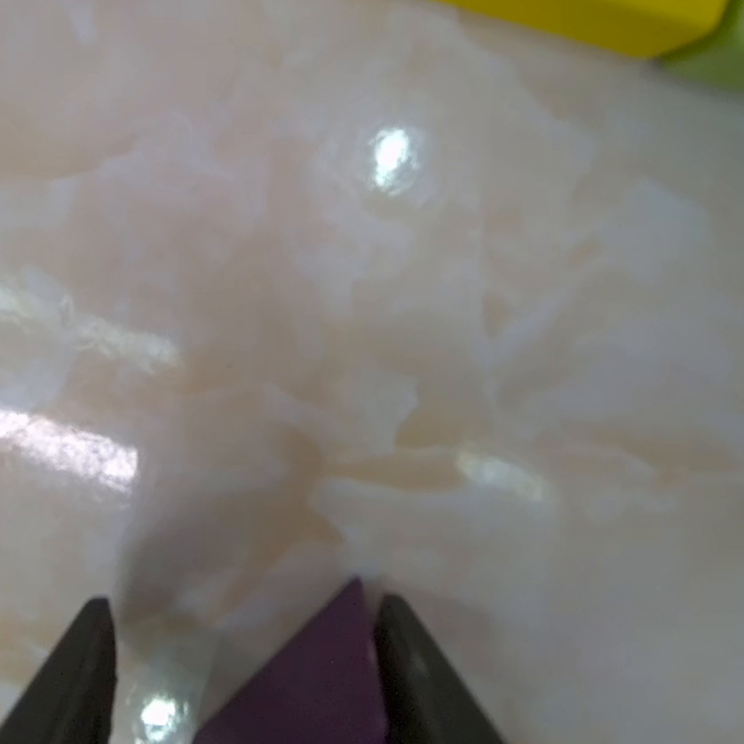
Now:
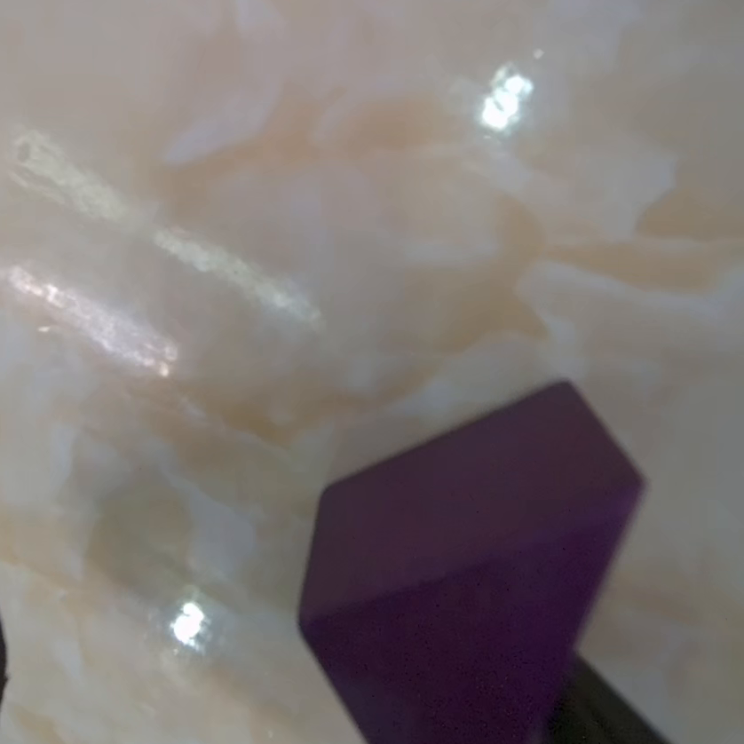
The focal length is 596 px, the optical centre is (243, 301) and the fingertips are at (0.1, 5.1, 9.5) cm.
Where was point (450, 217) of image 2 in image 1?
[244, 447]
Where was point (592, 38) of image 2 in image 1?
[331, 292]
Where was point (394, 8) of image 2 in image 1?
[165, 279]
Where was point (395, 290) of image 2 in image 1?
[209, 516]
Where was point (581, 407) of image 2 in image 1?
[363, 612]
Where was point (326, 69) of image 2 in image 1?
[115, 333]
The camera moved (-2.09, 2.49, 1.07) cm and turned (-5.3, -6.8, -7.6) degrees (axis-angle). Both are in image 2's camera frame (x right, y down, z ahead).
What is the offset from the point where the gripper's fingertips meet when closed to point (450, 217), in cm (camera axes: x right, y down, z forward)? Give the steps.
In image 1: (244, 447)
Lens distortion: small, but non-square pixels can throw off triangulation
Depth by eye ≈ 8.6 cm
Right of the camera = (x - centre x) × depth / focal length = (450 - 243) × 8.6 / 596 = 3.0 cm
Down from the camera = (y - centre y) × depth / focal length = (217 - 301) × 8.6 / 596 = -1.2 cm
Offset = (right, down, depth) - fingertips = (3.0, -1.2, 8.6) - (0.1, 5.1, 9.5) = (2.9, -6.3, -0.9) cm
Between the fingers? no
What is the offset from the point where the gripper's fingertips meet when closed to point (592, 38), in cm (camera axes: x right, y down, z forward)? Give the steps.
In image 1: (331, 292)
Lens distortion: small, but non-square pixels can throw off triangulation
Depth by eye ≈ 7.8 cm
Right of the camera ≈ 4.6 cm
Down from the camera ≈ -3.2 cm
Offset = (right, down, depth) - fingertips = (4.6, -3.2, 7.8) - (0.1, 5.1, 9.5) = (4.5, -8.3, -1.7) cm
Between the fingers? no
